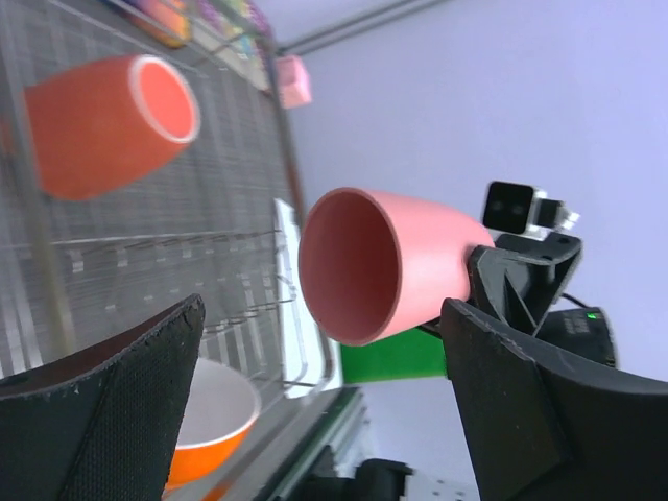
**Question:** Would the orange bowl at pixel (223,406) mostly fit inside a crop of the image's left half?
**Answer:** Yes

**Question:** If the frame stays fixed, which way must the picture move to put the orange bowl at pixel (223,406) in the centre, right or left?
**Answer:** Right

